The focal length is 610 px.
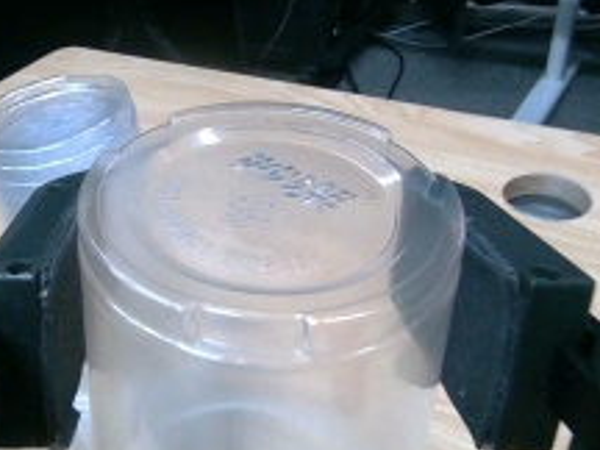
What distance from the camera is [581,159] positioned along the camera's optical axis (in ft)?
1.461

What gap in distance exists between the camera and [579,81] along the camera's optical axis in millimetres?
1744

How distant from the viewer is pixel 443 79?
1830 mm

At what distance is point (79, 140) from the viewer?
15.7cm

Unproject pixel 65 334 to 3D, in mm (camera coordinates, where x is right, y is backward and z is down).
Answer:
(-30, -75, 14)

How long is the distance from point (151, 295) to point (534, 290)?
0.146 feet

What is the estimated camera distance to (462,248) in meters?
0.083

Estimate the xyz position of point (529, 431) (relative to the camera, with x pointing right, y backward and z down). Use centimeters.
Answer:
(2.8, -8.4, 2.6)

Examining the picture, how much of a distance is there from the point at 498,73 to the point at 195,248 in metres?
1.888

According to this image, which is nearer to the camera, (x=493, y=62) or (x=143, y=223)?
(x=143, y=223)

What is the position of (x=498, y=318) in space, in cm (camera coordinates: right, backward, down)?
(2.4, -8.1, 1.1)

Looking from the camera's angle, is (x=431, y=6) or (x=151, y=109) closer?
(x=151, y=109)

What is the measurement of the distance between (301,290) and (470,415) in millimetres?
33

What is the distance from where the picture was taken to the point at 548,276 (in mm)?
78

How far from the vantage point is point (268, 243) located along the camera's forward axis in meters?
0.079

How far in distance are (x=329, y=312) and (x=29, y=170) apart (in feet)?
0.378

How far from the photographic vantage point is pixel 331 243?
8.0cm

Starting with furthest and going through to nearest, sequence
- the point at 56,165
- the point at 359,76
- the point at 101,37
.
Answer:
the point at 359,76
the point at 101,37
the point at 56,165

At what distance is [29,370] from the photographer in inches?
2.77

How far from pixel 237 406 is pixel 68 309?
25 mm

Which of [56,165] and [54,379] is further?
[56,165]

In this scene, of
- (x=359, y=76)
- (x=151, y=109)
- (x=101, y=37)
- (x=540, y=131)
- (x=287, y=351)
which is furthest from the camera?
(x=359, y=76)

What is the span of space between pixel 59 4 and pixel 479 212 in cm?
149.1
